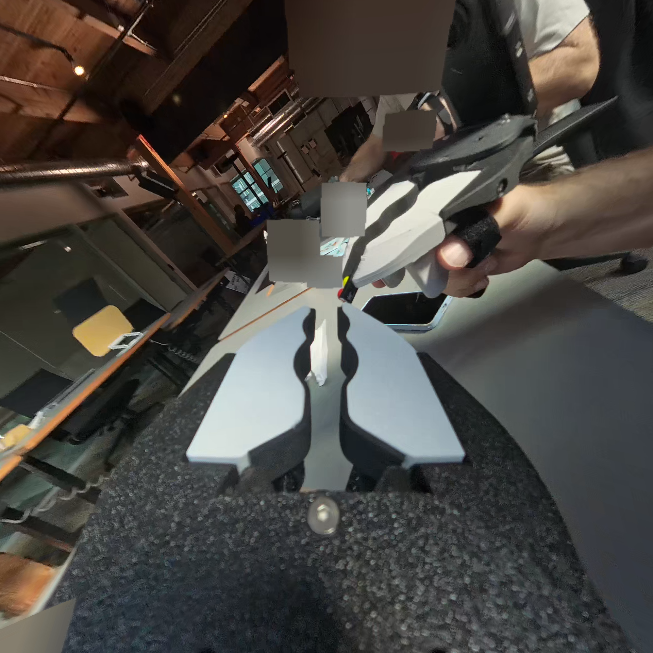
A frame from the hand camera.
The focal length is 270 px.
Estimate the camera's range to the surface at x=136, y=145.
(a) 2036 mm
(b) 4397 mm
(b) 4397 mm
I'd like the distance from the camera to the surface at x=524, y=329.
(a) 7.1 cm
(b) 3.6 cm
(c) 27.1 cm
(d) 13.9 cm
(c) 27.1 cm
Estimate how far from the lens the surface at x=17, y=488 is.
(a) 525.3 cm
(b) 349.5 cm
(b) 349.5 cm
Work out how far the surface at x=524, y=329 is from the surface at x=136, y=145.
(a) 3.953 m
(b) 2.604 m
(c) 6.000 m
(c) 6.000 m
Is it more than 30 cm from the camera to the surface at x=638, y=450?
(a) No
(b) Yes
(a) No
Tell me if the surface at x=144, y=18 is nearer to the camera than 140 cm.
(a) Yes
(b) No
(b) No
